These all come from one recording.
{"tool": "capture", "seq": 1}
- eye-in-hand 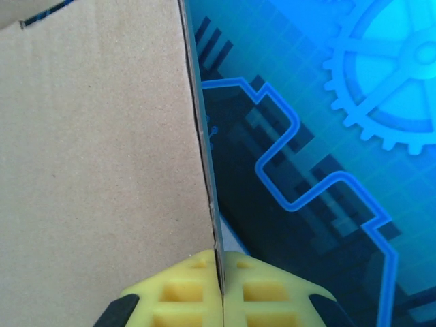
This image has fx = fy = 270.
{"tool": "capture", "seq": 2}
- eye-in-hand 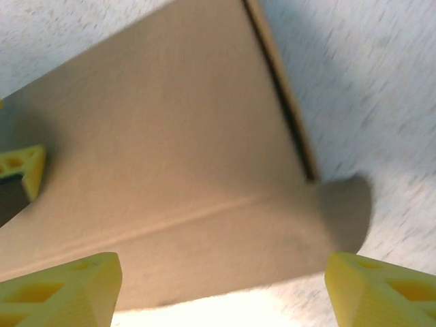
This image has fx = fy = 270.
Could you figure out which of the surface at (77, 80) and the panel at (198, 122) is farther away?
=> Out of the surface at (77, 80) and the panel at (198, 122), the one further from the camera is the surface at (77, 80).
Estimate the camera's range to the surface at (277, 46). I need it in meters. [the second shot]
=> The camera sees the surface at (277, 46) at a depth of 0.220 m.
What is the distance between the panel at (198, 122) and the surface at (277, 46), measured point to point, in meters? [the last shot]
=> A straight line from the panel at (198, 122) to the surface at (277, 46) would be 0.105 m long.
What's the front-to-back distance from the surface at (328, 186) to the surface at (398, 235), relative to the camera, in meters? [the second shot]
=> Along the viewing axis, the surface at (398, 235) lies beyond the surface at (328, 186) by 0.033 m.
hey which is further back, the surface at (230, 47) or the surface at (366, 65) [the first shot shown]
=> Given the surface at (230, 47) and the surface at (366, 65), the farther one from the lens is the surface at (230, 47).
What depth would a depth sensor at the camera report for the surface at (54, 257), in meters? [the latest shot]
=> The distance from the camera to the surface at (54, 257) is 0.198 m.
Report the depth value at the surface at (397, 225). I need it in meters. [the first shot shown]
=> Looking through the camera, the surface at (397, 225) is about 0.436 m away.
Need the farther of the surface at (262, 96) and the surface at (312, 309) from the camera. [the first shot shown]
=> In terms of distance to the camera, between the surface at (262, 96) and the surface at (312, 309) the larger belongs to the surface at (262, 96).
